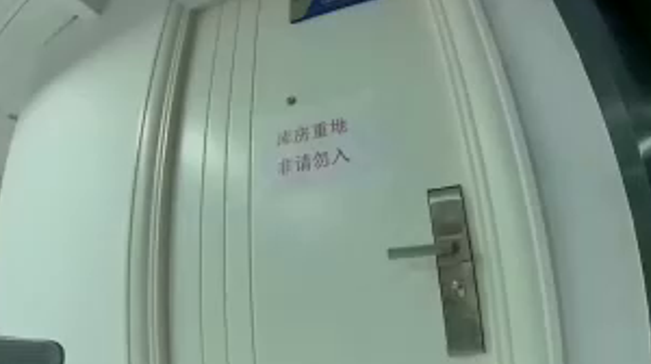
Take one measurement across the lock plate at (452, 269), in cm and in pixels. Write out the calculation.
Actual span ≈ 33.6 cm
Edge pixels: (444, 187), (468, 354)
Span in pixels = √((468 - 444)² + (354 - 187)²) = 169 px
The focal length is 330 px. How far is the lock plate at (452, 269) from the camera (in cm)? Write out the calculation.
Depth = focal length × actual span / span in pixels = 330 × 33.6 / 169 = 65.6 cm
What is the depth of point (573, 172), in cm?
56.9
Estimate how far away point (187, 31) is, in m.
1.001
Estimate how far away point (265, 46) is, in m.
0.896
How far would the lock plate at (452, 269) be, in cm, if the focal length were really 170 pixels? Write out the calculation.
Depth = focal length × actual span / span in pixels = 170 × 33.6 / 169 = 33.8 cm
